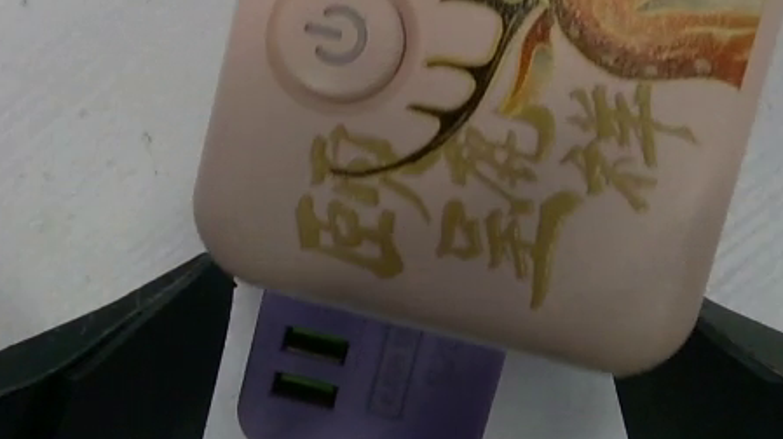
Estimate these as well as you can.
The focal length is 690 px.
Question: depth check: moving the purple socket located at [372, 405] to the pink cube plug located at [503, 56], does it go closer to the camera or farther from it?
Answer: closer

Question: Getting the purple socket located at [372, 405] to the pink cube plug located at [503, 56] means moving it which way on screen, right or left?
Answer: right

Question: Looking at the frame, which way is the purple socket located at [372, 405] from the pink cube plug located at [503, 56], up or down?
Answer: down

